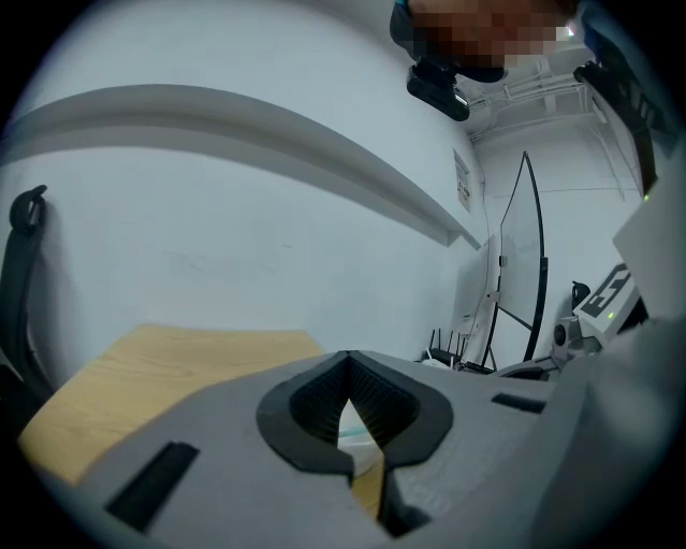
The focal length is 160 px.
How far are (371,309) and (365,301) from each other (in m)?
0.074

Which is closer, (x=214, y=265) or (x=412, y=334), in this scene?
(x=214, y=265)

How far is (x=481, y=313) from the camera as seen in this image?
1508 millimetres

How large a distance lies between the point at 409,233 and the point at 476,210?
1204 millimetres

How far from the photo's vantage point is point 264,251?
0.547m

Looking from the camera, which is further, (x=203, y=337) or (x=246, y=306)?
(x=246, y=306)

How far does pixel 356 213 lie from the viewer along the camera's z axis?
2.482ft

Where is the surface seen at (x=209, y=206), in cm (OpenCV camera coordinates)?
(-44.4, -22.5, 42.9)

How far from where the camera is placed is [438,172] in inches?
35.41

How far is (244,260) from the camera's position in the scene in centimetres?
51.0

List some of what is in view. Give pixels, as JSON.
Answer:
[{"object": "cup", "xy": [351, 433]}]

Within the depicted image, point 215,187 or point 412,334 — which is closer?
point 215,187

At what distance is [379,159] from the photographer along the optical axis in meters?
0.609

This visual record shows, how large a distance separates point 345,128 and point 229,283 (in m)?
0.709

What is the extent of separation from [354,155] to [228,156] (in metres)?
0.502

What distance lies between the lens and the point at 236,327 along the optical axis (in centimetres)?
50.6

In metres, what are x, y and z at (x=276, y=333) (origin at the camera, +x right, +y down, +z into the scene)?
(-0.246, 0.219, 0.557)

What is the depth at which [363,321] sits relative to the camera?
2.720 feet
